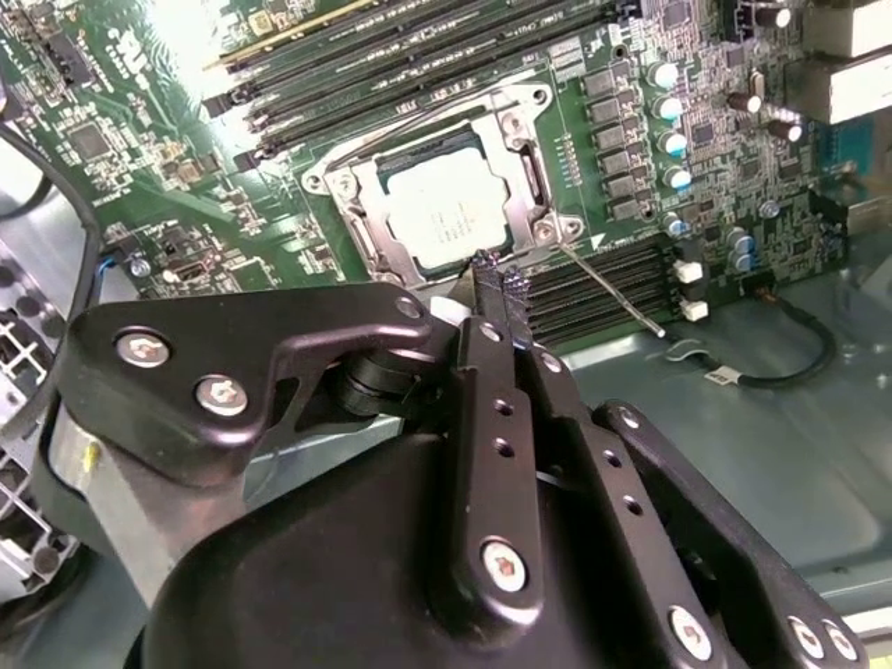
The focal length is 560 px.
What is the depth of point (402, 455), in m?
0.081
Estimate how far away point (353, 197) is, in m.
0.221
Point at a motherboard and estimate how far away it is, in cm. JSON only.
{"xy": [255, 145], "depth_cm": 21.2}
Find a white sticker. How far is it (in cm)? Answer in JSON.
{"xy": [722, 375], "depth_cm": 22.7}
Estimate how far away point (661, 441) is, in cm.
11.3
